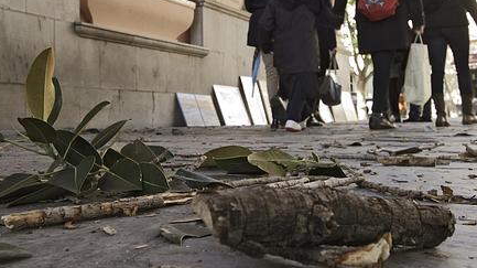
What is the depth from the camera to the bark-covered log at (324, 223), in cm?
83.3
